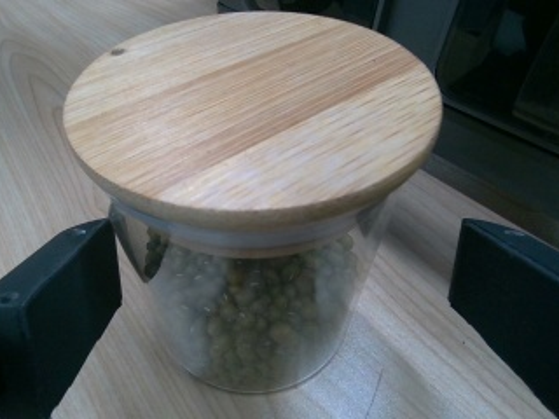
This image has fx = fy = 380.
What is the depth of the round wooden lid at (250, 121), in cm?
7.8
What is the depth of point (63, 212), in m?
0.183
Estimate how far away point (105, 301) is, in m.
0.088
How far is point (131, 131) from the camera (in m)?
0.076
